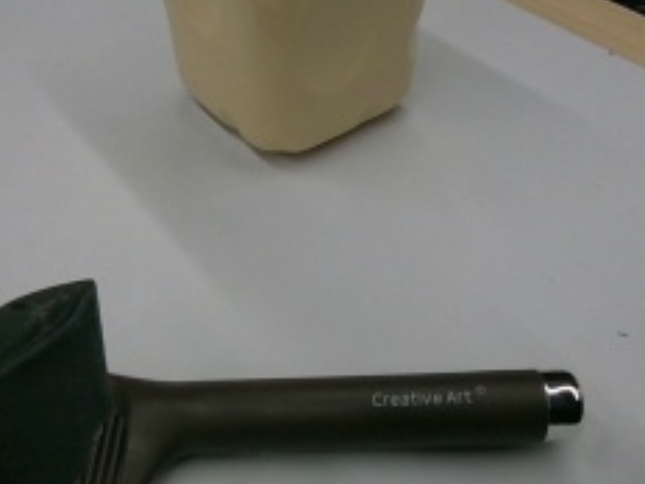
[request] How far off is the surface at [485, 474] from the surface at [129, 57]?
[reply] Roughly 24.5 cm
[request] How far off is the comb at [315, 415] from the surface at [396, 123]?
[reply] Roughly 14.9 cm
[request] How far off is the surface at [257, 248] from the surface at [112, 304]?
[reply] Roughly 5.0 cm
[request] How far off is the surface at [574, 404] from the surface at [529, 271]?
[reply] Roughly 6.5 cm
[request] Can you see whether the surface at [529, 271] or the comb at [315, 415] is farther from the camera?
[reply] The surface at [529, 271]
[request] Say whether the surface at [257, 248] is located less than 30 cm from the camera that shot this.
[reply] Yep
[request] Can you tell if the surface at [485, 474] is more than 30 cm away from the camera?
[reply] Nope
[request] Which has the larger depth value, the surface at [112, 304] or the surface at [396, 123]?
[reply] The surface at [396, 123]
